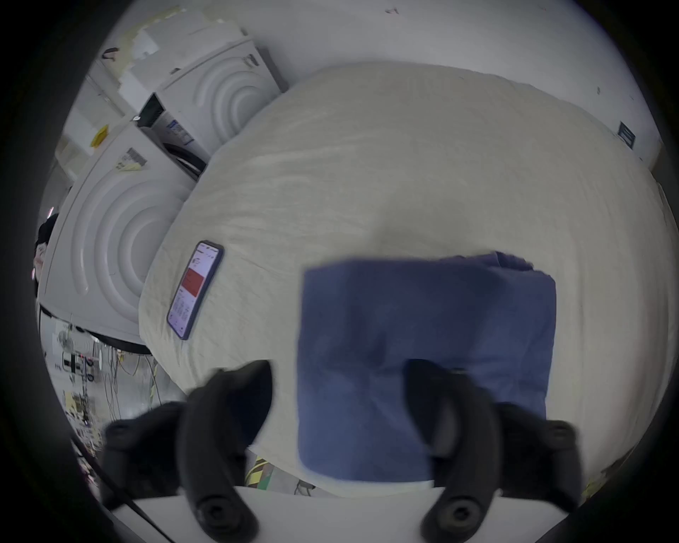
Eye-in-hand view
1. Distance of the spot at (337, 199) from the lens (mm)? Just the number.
261
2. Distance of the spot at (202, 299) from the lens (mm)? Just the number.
278
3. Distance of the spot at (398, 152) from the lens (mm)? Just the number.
261
